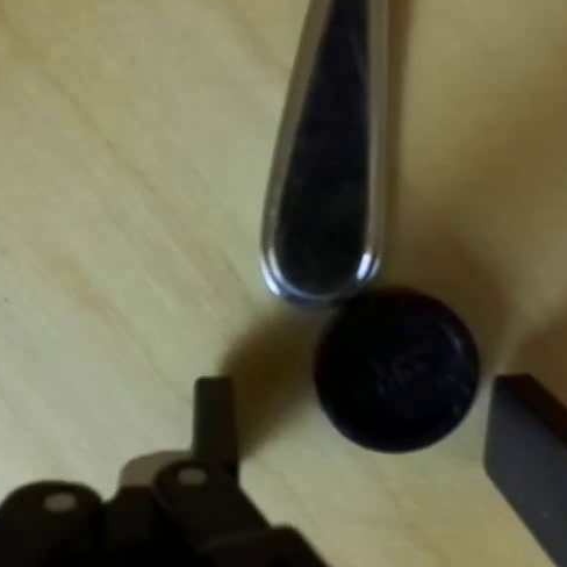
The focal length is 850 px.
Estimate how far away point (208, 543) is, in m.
0.102
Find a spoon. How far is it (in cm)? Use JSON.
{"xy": [337, 100], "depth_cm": 15.6}
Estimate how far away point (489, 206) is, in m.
0.163
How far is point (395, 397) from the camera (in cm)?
16.2
